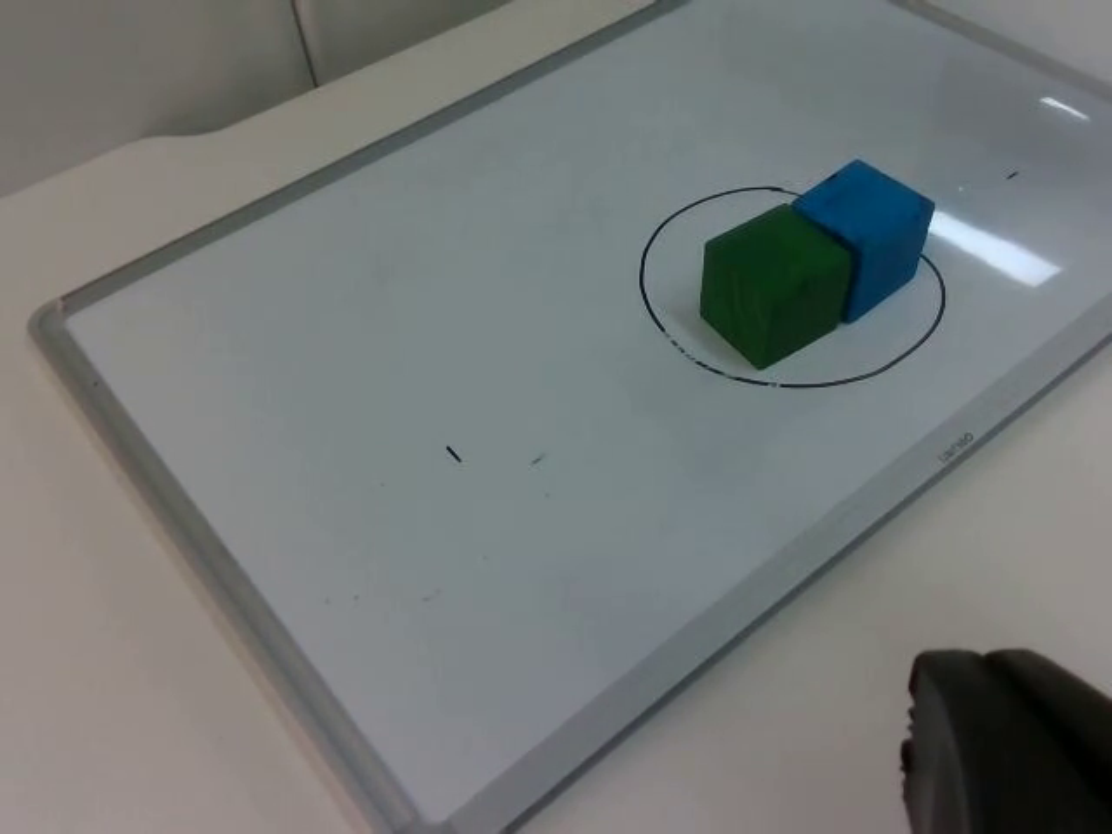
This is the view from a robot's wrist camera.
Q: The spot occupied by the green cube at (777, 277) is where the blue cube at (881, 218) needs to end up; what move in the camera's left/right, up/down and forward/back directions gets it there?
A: Left 2.1 inches, down 1.2 inches and back 0.8 inches.
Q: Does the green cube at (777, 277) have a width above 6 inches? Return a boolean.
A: False
